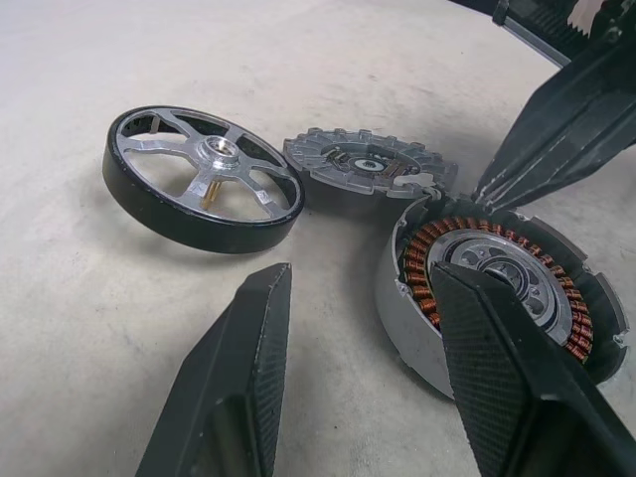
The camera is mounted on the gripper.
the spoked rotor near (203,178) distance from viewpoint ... 0.14 m
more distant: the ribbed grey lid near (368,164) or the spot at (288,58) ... the spot at (288,58)
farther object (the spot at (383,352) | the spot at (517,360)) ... the spot at (383,352)
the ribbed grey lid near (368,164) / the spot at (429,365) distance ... 0.11 m
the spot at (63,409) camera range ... 0.11 m
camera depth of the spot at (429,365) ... 0.12 m
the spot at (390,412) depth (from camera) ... 0.13 m
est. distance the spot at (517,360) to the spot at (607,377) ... 0.09 m
